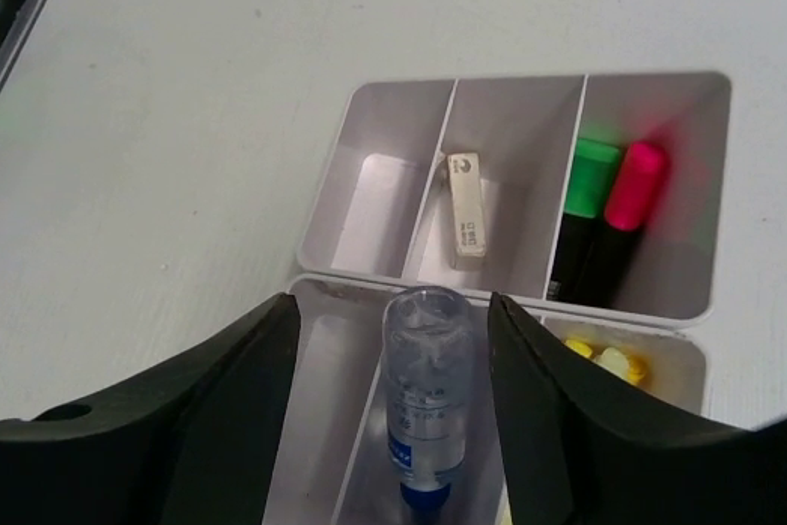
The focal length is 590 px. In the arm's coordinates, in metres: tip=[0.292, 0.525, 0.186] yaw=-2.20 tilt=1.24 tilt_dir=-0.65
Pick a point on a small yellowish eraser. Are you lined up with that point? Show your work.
Small yellowish eraser: pixel (462, 166)
Where the gripper would land if lowered vertically: (391, 351)
Error right in the image: about 0.035 m
Error up in the image: about 0.106 m
Image right, in the arm's axes = (cos(yaw), sin(yaw)) = (cos(-2.20), sin(-2.20)) = (-0.589, -0.808)
Image up, in the arm's axes = (-sin(yaw), cos(yaw)) = (0.808, -0.589)
Move = error right * image right + error up * image up = 0.035 * (-0.589, -0.808) + 0.106 * (0.808, -0.589) = (0.065, -0.091) m
New position = tip + move = (0.292, 0.525) + (0.065, -0.091) = (0.357, 0.434) m
Length of the move = sqrt(0.065^2 + (-0.091)^2) = 0.112 m
Lined up (within 0.02 m)? 0.112 >= 0.02, so no
